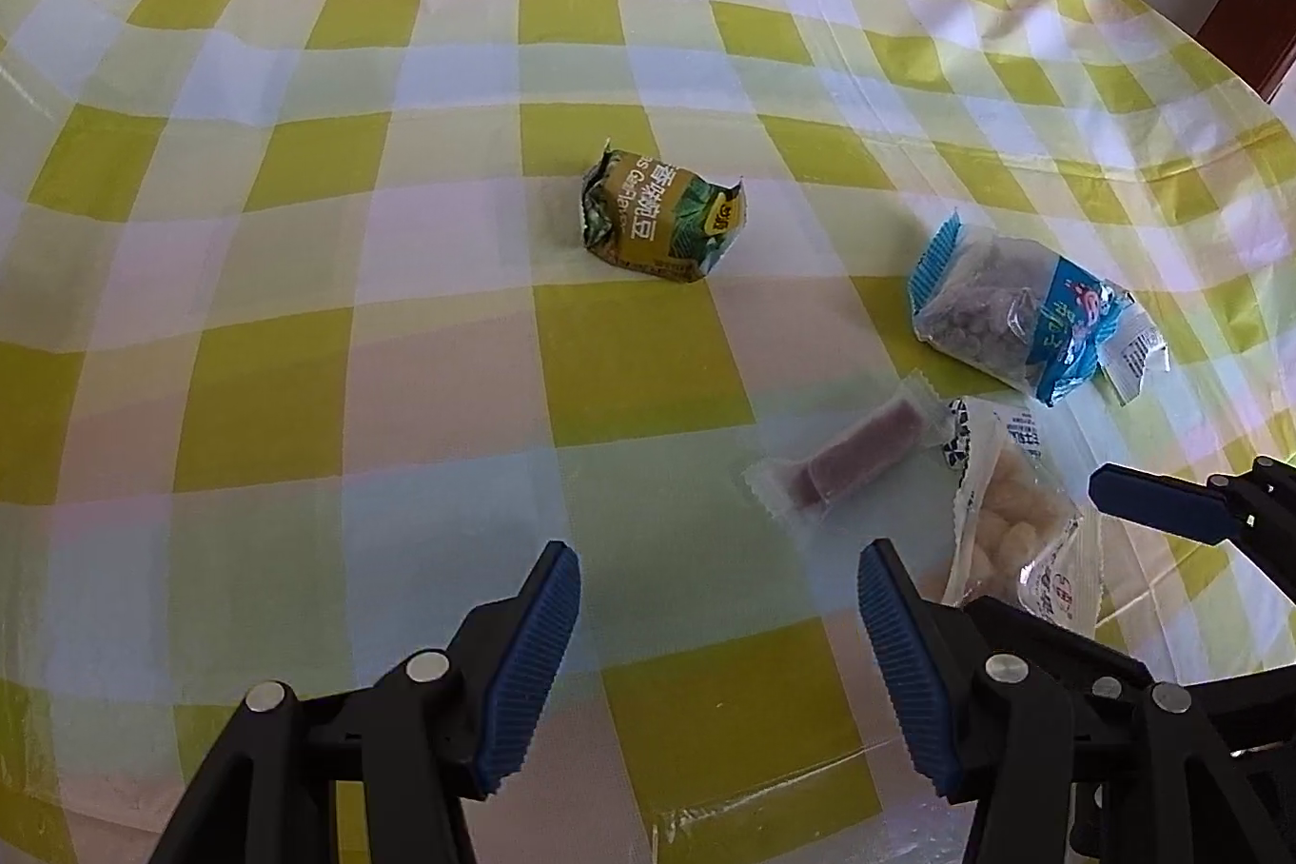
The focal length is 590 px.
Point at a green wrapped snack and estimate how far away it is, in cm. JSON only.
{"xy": [658, 217], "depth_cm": 17.1}
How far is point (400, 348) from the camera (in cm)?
14.7
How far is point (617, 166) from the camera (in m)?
0.175
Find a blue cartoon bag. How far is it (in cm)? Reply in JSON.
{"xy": [1025, 312], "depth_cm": 17.6}
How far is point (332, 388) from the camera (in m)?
0.135
